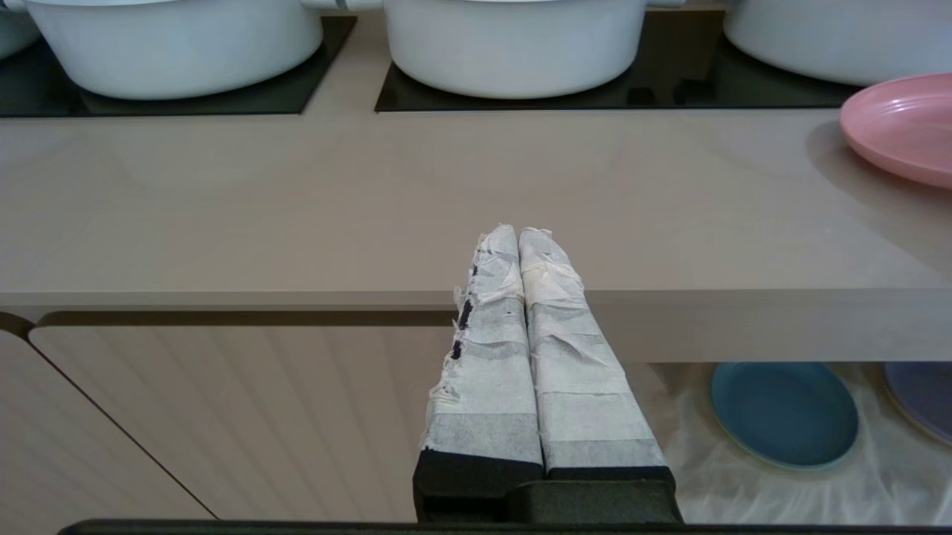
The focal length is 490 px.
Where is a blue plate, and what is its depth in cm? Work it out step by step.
Pixel: (784, 413)
Edge pixels: (716, 416), (858, 416)
Size in pixels = 858 - 716 = 142 px
Physical size: about 19.2 cm
Distance from the camera = focal length * physical size / size in pixels = 490 * 19.2 / 142 = 66.3 cm
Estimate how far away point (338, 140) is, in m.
0.48
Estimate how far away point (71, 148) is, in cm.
47.2
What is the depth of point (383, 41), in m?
0.67
